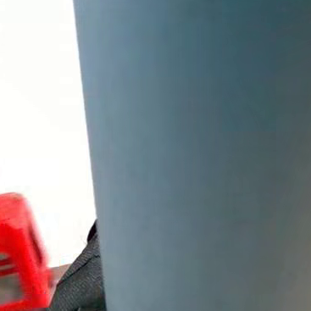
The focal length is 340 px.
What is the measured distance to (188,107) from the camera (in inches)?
1.80

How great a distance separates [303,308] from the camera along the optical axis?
2.07 inches

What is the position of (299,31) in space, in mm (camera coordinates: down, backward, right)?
(-15, -40, 17)

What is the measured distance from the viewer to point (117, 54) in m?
0.048

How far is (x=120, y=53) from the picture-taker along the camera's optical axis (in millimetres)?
48

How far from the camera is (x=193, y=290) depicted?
0.054m

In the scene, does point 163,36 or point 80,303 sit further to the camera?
point 80,303

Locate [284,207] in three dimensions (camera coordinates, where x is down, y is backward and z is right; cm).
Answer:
(0.7, -4.7, 1.8)

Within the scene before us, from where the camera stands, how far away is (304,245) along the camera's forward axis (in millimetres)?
49

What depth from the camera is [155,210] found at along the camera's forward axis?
0.053 meters

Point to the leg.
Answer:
(253, 172)

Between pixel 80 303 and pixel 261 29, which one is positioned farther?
pixel 80 303

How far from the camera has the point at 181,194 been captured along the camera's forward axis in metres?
0.050

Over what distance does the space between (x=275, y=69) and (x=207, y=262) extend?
0.030m

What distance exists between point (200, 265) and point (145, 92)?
0.028 m
